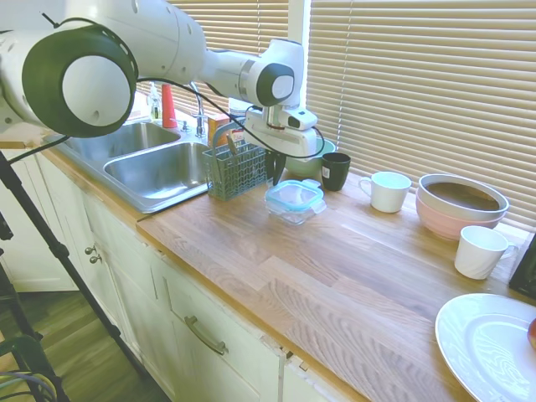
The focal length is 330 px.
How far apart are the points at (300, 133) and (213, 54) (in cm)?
24.6
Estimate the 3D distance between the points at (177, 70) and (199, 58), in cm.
4.0
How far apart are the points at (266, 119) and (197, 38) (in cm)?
32.1
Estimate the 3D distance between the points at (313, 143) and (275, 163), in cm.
12.3
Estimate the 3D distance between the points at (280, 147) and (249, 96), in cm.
17.7
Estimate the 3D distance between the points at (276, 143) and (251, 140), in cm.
8.1
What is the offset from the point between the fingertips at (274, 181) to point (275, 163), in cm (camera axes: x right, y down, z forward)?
0.1, -4.3, -3.9
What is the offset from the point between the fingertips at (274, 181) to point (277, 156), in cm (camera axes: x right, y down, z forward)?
0.7, -6.0, -5.4
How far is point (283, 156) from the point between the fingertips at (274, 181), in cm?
8.9
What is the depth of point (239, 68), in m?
0.644
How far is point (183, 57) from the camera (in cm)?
44.5
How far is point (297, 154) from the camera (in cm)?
77.0
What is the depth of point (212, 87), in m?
0.699
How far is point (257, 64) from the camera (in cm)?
62.6
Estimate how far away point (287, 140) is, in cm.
77.4
